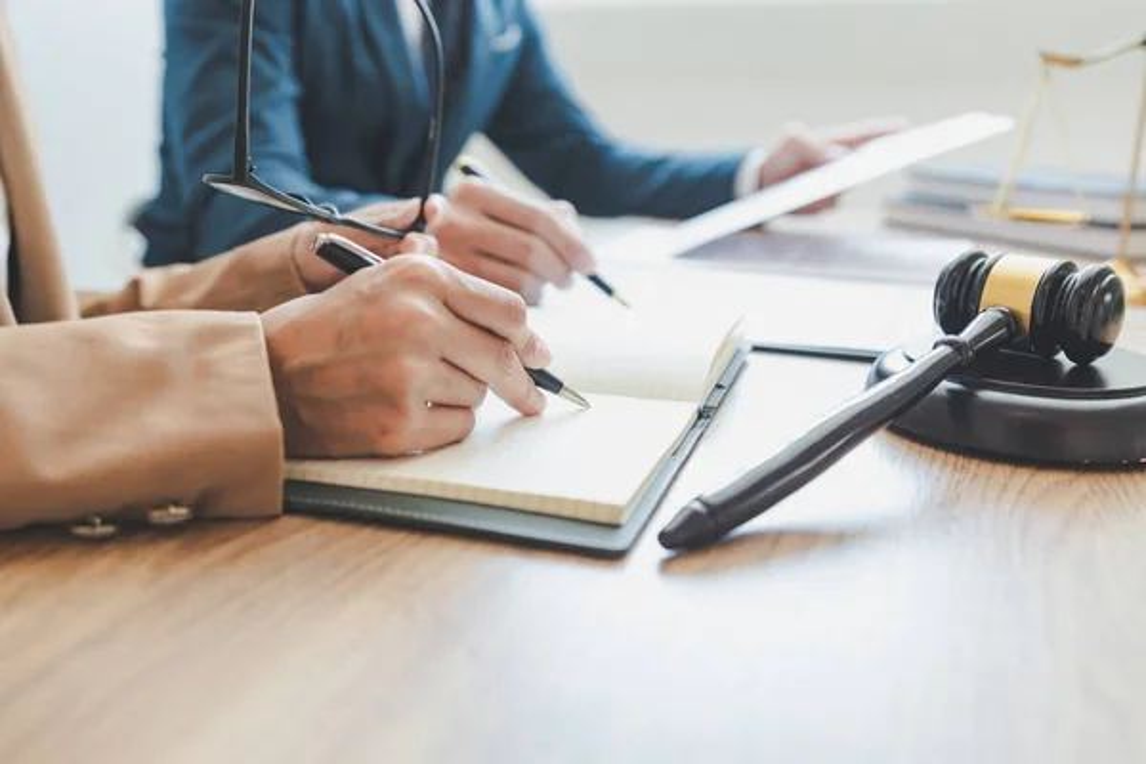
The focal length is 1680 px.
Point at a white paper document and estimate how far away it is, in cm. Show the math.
Location: (805, 186)
Opposite edges: (602, 258), (1007, 117)
Span in the image = sqrt((1007 - 602)^2 + (258 - 117)^2) = 429 px
True span: about 26.9 cm
Depth = focal length * true span / span in the image = 1680 * 26.9 / 429 = 105.3 cm
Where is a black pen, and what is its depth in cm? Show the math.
Location: (369, 258)
Opposite edges: (316, 237), (587, 405)
Span in the image = sqrt((587 - 316)^2 + (405 - 237)^2) = 319 px
True span: about 13.1 cm
Depth = focal length * true span / span in the image = 1680 * 13.1 / 319 = 69.0 cm
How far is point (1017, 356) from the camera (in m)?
0.692
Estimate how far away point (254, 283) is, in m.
0.816
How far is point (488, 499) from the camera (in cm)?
59.7
